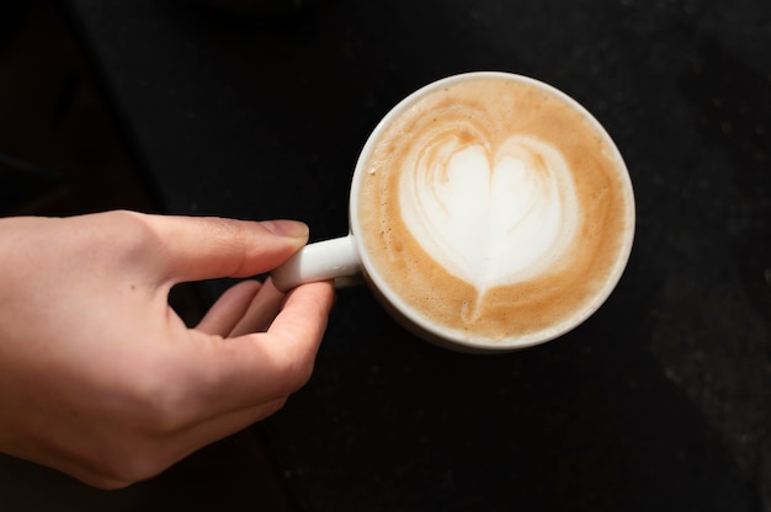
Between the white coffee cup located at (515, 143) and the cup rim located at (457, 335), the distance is 69 millimetres.
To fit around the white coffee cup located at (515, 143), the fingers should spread 93 millimetres.
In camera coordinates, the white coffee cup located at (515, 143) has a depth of 351 millimetres.
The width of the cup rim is 91 millimetres.
